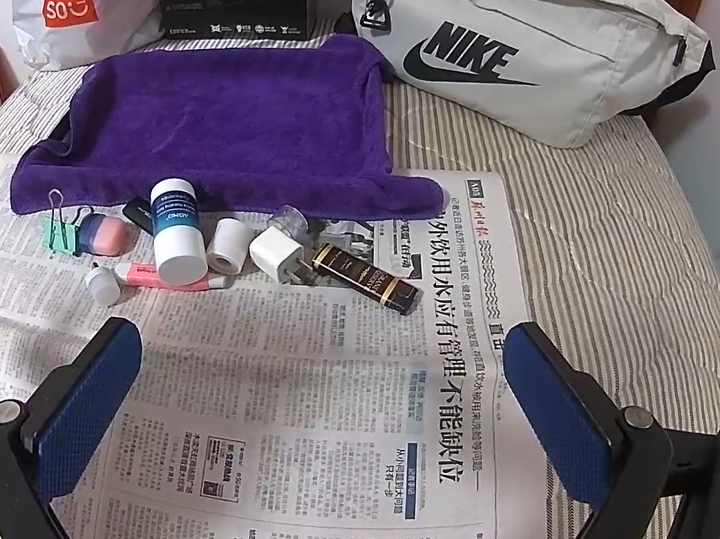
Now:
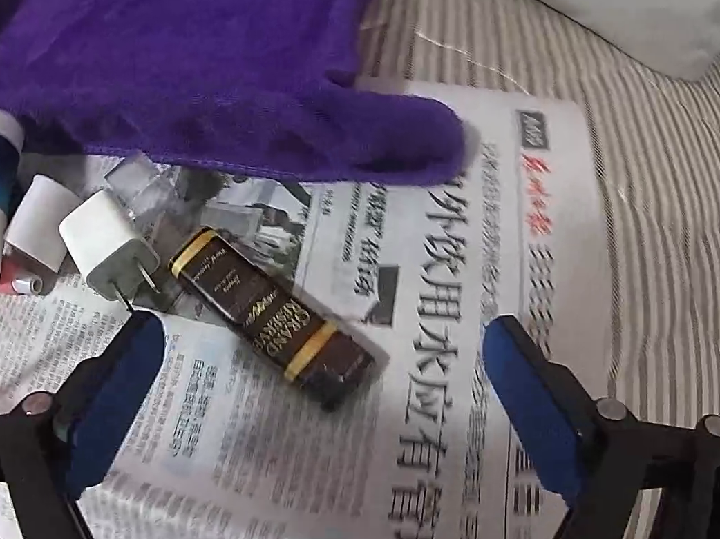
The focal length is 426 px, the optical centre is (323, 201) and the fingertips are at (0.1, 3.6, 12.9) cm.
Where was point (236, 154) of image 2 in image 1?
[338, 209]
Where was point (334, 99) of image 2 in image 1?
[387, 180]
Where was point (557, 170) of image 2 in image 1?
[488, 206]
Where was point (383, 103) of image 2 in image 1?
[406, 180]
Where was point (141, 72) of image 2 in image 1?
[254, 165]
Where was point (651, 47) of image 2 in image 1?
[545, 133]
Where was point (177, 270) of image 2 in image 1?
[317, 263]
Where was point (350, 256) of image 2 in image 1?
[397, 252]
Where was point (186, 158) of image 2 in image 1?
[306, 212]
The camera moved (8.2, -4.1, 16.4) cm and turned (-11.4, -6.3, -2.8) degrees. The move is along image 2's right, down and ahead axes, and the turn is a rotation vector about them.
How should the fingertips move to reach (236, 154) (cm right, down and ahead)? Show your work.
Same point in image 1: (338, 209)
Lens distortion: small
With the camera's turn undone = (338, 209) rotated by (11.4, 6.3, 2.8) degrees = (388, 125)
Shift in x = 388 - 236 = 152 px
Pixels from centre = 388 - 323 = 65 px
Depth = (focal length * move right - pixels from centre * move ahead) / shift = (426 * 8.2 - 65 * 16.4) / 152 = (3493.2 - 1066) / 152 = 2427.2 / 152 = 16.0 cm
Right of the camera = (x - centre x) * depth / focal length = (236 - 323) * 16.0 / 426 = -3.3 cm
Down from the camera = (y - centre y) * depth / focal length = (154 - 201) * 16.0 / 426 = -1.8 cm
Offset = (right, down, depth) - fingertips = (-3.3, -1.8, 16.0) - (0.1, 3.6, 12.9) = (-3.4, -5.4, 3.1) cm
If I closed now, would that point be between the fingertips? no
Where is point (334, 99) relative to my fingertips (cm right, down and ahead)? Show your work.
Same point in image 1: (387, 180)
Lens distortion: small
With the camera's turn undone = (387, 180) rotated by (11.4, 6.3, 2.8) degrees = (442, 96)
Shift in x = 442 - 334 = 108 px
Pixels from centre = 442 - 323 = 119 px
Depth = (focal length * move right - pixels from centre * move ahead) / shift = (426 * 8.2 - 119 * 16.4) / 108 = (3493.2 - 1951.6) / 108 = 1541.6 / 108 = 14.3 cm
Right of the camera = (x - centre x) * depth / focal length = (334 - 323) * 14.3 / 426 = 0.4 cm
Down from the camera = (y - centre y) * depth / focal length = (99 - 201) * 14.3 / 426 = -3.4 cm
Offset = (right, down, depth) - fingertips = (0.4, -3.4, 14.3) - (0.1, 3.6, 12.9) = (0.3, -7.0, 1.4) cm
If I closed now, would that point be between the fingertips? no
